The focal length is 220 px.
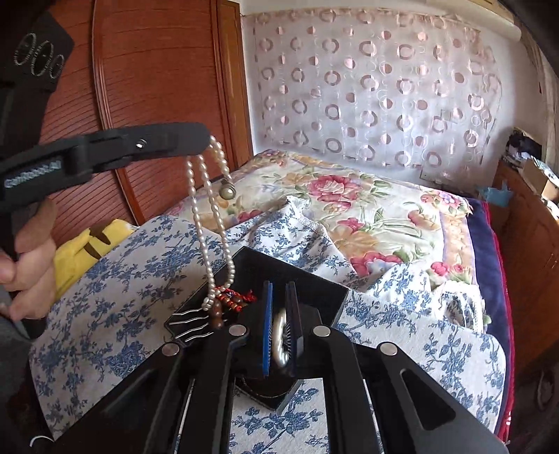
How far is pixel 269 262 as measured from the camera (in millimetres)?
230

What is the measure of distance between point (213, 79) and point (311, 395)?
4.434 ft

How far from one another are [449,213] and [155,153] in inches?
45.91

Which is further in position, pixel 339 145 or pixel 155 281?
pixel 339 145

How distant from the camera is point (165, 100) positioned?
0.76 meters

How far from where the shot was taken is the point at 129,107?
0.62 m

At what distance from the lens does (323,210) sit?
2.934ft

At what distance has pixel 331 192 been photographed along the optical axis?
39.93 inches

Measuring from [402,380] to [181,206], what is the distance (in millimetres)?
944

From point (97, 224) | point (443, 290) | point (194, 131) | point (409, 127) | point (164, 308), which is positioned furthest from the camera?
point (409, 127)

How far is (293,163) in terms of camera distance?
4.107ft

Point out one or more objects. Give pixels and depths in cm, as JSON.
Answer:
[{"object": "black tray", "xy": [314, 283], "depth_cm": 20.3}, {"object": "blue-flowered cloth", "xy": [133, 265], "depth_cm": 31.3}, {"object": "bed", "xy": [391, 195], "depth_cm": 96.1}]

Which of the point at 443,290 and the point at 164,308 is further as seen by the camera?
the point at 443,290

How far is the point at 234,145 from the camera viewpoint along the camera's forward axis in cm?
127.2

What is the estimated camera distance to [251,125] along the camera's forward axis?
2118mm

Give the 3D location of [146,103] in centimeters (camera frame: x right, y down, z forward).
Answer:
(-58.0, -57.7, 68.0)

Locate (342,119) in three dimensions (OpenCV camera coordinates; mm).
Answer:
(568, -1021, 1642)

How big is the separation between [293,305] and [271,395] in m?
0.09
